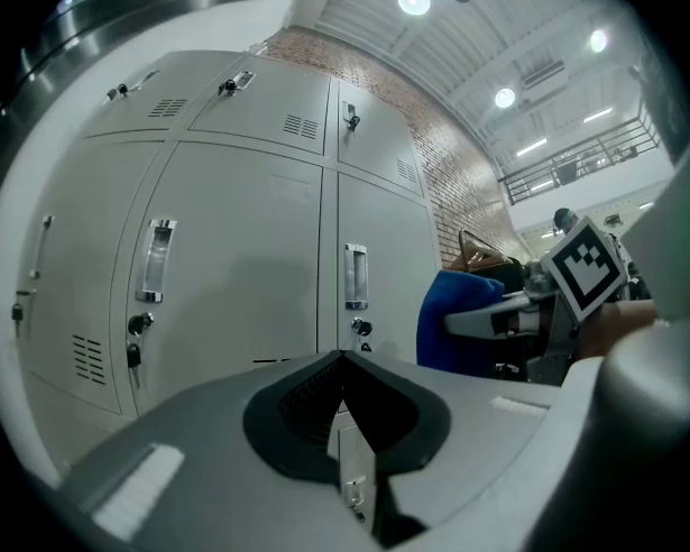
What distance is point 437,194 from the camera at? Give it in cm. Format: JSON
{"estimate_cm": 165.1}
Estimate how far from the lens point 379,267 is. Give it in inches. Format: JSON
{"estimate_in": 11.9}
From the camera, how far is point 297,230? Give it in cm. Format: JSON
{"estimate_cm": 24.1}
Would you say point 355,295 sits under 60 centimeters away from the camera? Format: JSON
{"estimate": true}
